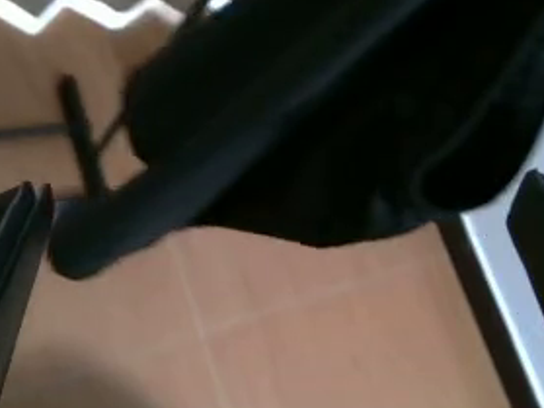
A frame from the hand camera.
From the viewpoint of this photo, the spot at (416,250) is 1.8 m away.
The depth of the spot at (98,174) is 1.3 m.
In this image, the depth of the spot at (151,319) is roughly 1.3 m.
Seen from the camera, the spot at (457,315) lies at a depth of 1.8 m.
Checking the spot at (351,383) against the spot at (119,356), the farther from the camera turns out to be the spot at (351,383).
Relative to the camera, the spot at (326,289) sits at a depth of 1.6 m.
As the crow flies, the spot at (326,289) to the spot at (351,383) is 0.2 m.
